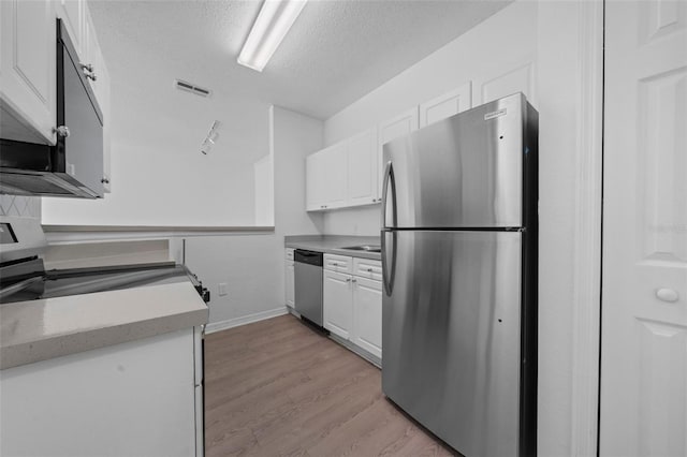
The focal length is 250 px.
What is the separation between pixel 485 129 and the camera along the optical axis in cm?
111

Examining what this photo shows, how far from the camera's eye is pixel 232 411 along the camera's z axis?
1516mm

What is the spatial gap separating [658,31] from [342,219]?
2.67 meters

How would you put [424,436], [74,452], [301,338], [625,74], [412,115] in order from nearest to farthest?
1. [74,452]
2. [625,74]
3. [424,436]
4. [412,115]
5. [301,338]

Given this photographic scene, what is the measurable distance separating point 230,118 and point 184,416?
3.79m

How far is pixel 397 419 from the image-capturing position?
4.77ft

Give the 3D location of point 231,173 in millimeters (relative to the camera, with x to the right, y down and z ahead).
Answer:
(-2321, -1144, 5270)

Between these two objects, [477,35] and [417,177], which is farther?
[477,35]

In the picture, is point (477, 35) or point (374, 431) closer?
point (374, 431)

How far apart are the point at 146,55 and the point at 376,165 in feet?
7.26

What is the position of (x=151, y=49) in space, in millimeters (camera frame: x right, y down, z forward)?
(-1598, -1490, 2123)

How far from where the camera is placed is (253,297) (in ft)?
9.71

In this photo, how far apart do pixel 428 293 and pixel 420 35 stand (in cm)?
200

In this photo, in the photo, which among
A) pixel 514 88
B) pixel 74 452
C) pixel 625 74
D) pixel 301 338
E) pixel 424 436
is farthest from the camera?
pixel 301 338

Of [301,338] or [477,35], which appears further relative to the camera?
[301,338]

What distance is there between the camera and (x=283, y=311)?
317 cm

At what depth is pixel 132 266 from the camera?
1.27 meters

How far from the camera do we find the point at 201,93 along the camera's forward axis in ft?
9.25

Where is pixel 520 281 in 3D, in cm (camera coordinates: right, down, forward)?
(70, 21, 101)

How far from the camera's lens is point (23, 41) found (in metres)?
0.58

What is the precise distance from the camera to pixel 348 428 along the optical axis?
139 cm

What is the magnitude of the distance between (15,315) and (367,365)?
6.36 ft

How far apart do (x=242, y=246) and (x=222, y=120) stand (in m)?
1.99
